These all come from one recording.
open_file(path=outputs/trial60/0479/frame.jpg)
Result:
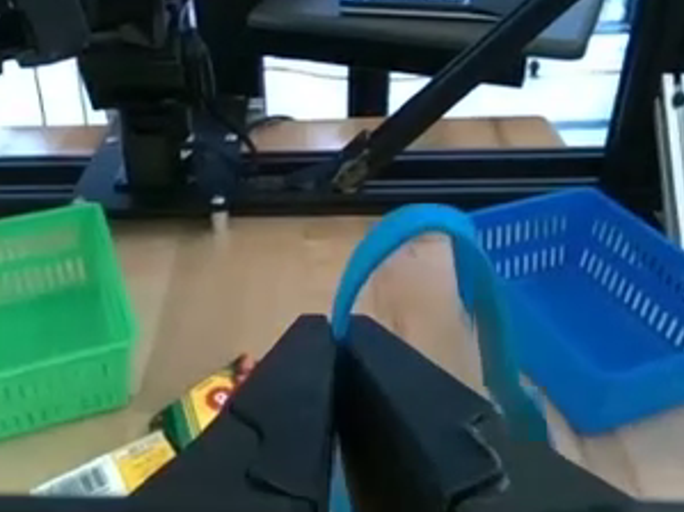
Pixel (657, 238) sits 46.9 centimetres from the camera.
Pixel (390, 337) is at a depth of 9.8 centimetres.
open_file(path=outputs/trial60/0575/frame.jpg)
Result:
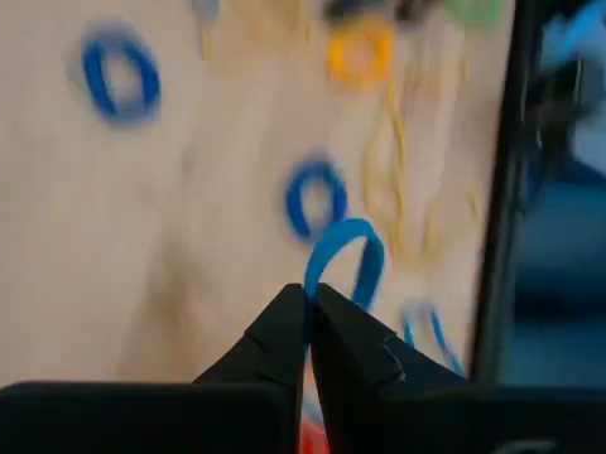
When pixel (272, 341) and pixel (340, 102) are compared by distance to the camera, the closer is pixel (272, 341).
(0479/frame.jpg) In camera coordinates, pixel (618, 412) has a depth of 39.2 centimetres.
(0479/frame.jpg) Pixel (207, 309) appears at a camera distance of 48.3 centimetres.
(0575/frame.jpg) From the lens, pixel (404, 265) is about 30.1 centimetres away.
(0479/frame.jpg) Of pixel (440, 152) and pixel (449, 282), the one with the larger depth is pixel (440, 152).
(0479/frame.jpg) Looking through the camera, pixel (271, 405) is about 7.6 centimetres away.
